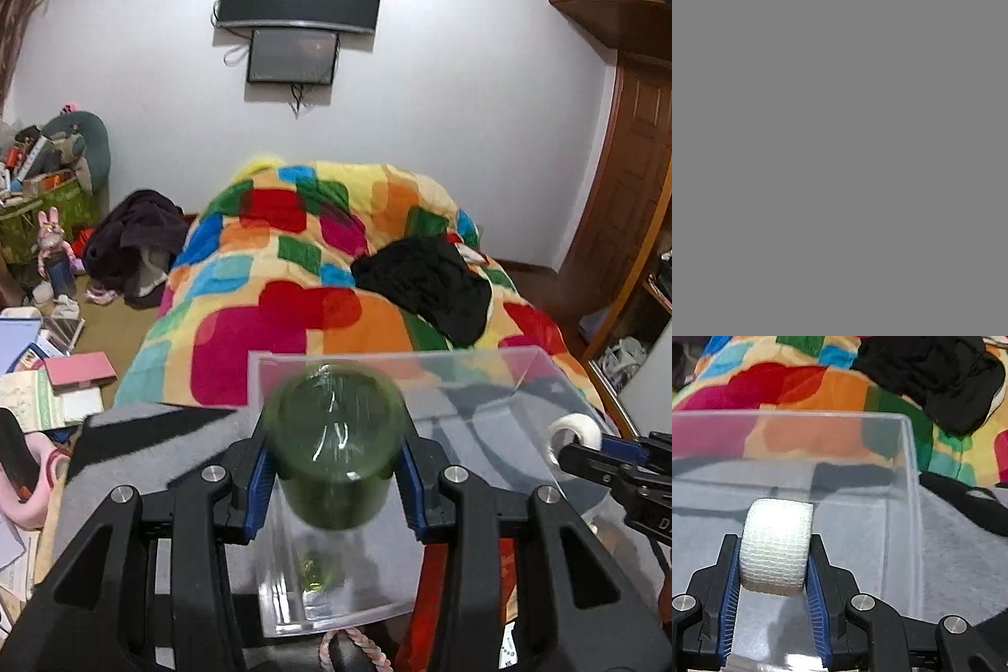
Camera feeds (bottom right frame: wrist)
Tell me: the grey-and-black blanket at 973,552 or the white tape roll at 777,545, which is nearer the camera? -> the white tape roll
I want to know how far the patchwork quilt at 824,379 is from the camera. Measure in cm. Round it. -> 45 cm
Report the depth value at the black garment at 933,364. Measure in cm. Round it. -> 52 cm
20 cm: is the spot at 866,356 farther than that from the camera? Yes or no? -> yes
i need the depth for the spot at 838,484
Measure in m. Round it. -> 0.24 m
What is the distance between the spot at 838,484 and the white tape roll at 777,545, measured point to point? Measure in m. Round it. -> 0.14 m
